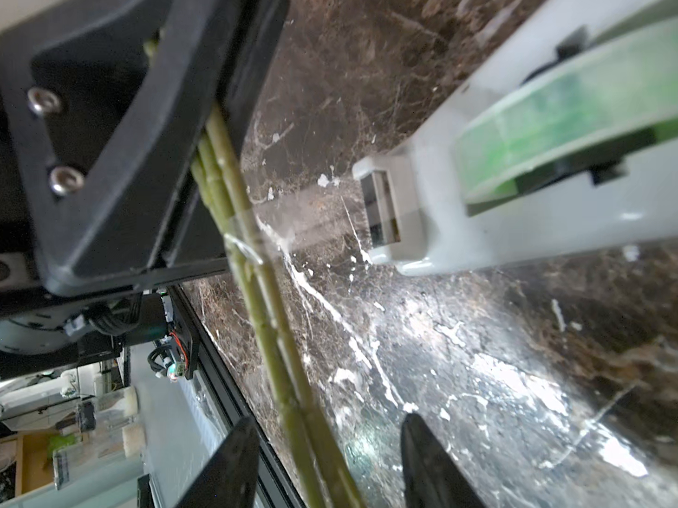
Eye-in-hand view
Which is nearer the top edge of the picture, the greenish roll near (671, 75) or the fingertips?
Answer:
the greenish roll near (671, 75)
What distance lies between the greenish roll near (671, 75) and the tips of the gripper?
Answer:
10.7 cm
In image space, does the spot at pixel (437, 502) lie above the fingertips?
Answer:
no
